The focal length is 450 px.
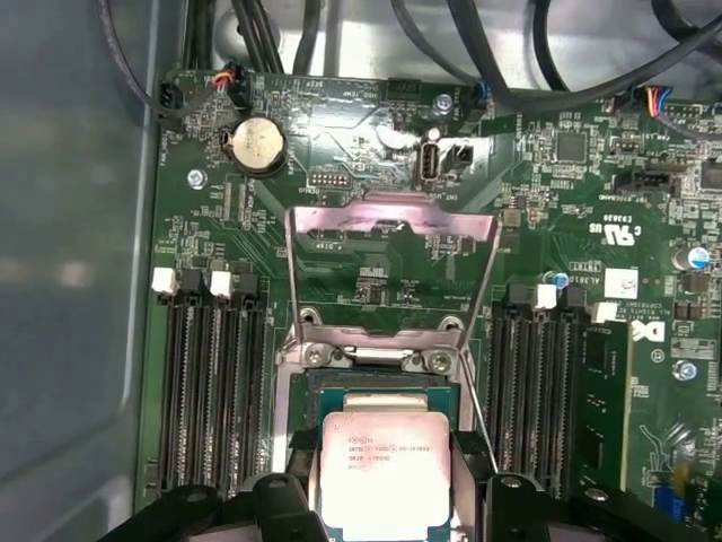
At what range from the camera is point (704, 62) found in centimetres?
19.0

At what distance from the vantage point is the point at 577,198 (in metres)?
0.176

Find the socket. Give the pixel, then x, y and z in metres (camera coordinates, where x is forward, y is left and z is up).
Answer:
[385,378], at (0.154, -0.008, -0.035)

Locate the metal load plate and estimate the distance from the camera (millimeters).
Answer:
(389,226), 175 millimeters

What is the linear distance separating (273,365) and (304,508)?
0.273ft

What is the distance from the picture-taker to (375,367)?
16.9cm

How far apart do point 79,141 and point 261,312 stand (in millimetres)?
81

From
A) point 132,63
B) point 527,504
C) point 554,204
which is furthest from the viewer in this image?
point 554,204

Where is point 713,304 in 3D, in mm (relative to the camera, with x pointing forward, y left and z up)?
(175, -140, -11)

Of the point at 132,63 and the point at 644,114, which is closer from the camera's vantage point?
the point at 132,63

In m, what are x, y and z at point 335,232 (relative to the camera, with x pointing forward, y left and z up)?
(0.175, 0.010, 0.017)

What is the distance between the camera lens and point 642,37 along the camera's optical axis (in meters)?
0.191

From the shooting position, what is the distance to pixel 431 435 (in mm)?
145

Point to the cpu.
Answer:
(385, 469)

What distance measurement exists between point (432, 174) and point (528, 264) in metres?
0.052

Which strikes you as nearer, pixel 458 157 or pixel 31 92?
pixel 31 92

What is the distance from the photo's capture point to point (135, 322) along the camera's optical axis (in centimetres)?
16.8

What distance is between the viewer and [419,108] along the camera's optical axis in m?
0.177

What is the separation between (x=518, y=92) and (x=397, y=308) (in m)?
0.100

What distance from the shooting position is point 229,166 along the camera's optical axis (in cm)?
17.6
